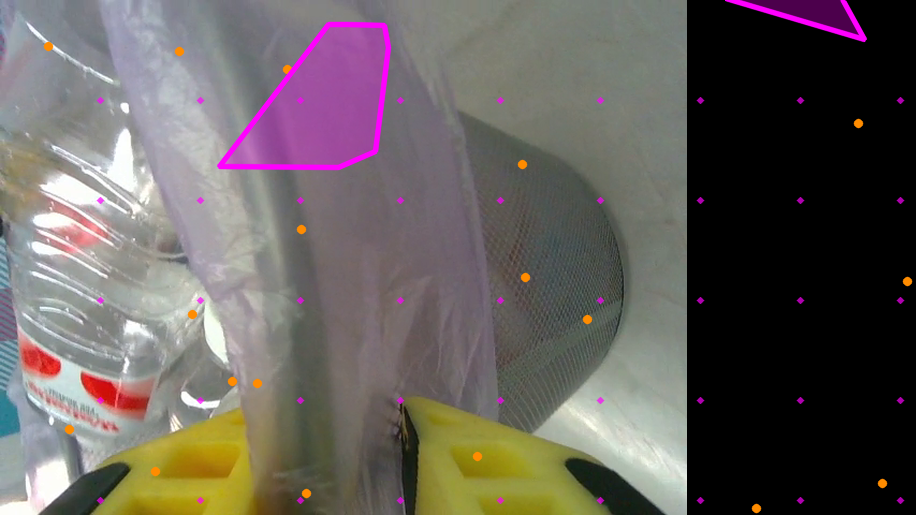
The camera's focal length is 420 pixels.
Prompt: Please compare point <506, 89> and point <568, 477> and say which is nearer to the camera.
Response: Point <568, 477> is closer to the camera.

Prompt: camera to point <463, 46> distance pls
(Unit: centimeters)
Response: 34.4 cm from the camera.

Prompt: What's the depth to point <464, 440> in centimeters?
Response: Somewhere near 6.9 cm.

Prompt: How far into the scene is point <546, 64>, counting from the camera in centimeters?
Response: Approximately 29.7 cm.

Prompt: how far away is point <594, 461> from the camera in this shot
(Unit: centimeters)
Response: About 6.3 cm from the camera.

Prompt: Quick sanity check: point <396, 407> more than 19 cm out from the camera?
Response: no

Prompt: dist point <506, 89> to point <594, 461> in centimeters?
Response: I get 31.6 cm.

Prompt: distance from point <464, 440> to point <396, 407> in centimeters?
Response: I'd say 1.6 cm.

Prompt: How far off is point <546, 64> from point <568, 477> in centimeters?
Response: It's about 31.5 cm.

